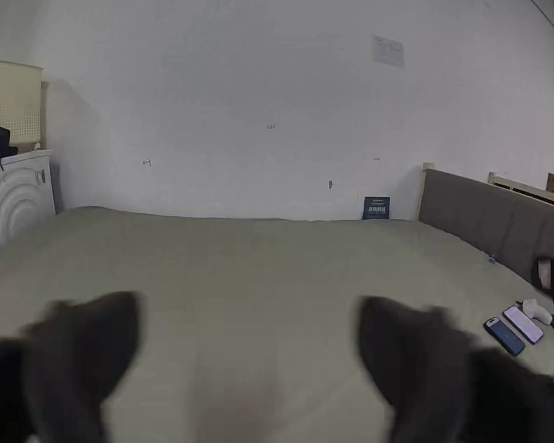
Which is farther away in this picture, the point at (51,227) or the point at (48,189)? the point at (48,189)
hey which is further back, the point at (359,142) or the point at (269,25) Probably the point at (359,142).
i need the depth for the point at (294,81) Its depth is about 1.071 m.
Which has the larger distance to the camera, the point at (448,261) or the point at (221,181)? That's the point at (221,181).
